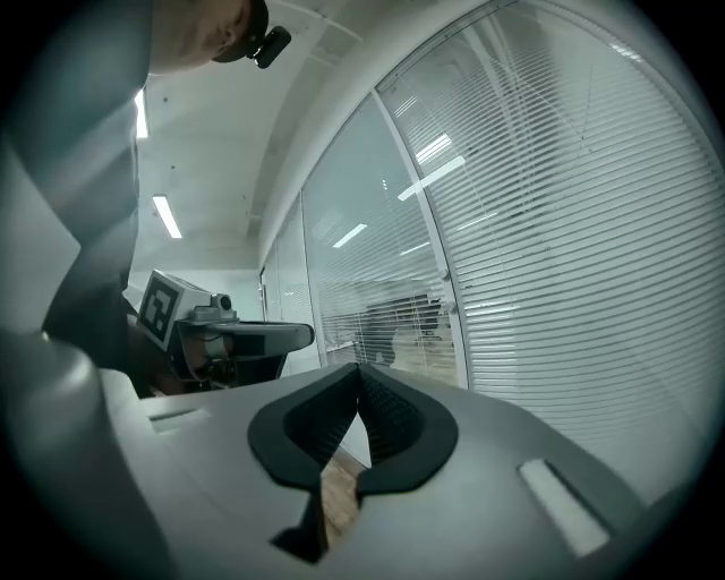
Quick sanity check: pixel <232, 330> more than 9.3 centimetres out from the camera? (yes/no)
yes

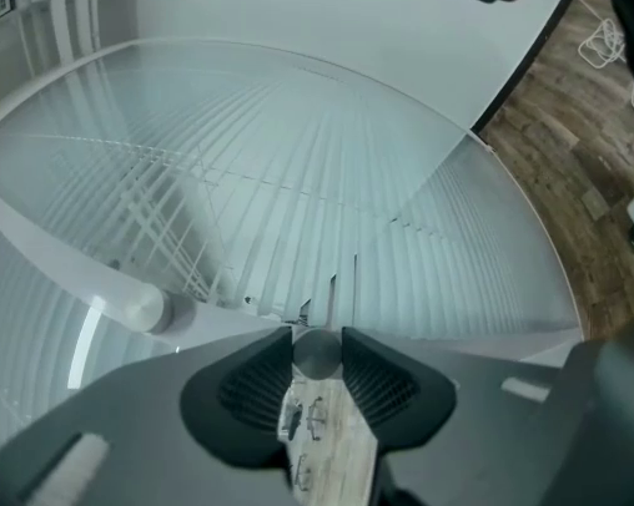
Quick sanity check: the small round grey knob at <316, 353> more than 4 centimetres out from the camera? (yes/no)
yes

